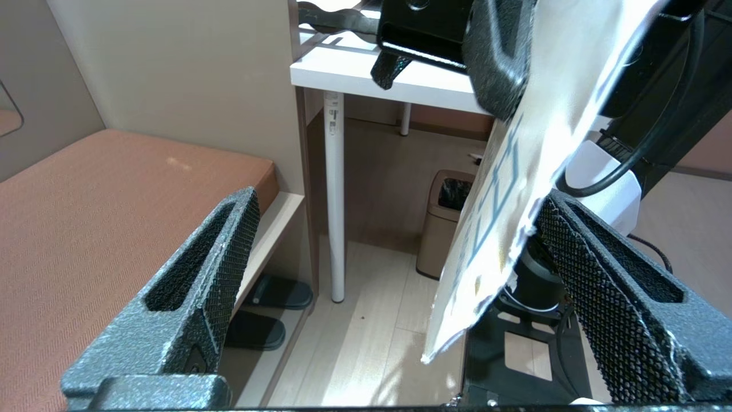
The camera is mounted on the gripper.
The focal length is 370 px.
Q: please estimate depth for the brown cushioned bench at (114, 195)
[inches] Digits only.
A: 25.8
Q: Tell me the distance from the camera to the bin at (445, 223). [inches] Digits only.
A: 40.3
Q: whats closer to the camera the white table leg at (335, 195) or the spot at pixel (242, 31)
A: spot at pixel (242, 31)
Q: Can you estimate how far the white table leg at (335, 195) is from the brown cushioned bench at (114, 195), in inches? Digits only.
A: 16.7
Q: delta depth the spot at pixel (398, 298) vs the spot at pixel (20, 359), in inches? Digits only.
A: 27.6
